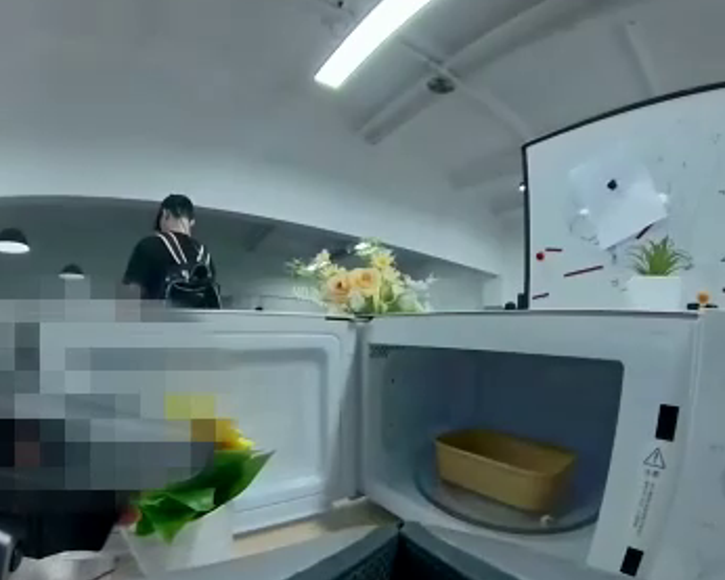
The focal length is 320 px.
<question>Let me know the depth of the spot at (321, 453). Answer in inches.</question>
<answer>13.8</answer>
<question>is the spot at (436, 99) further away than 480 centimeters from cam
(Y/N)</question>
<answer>N</answer>
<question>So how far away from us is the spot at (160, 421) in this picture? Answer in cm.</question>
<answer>26.4</answer>
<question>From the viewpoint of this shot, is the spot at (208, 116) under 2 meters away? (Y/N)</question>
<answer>N</answer>
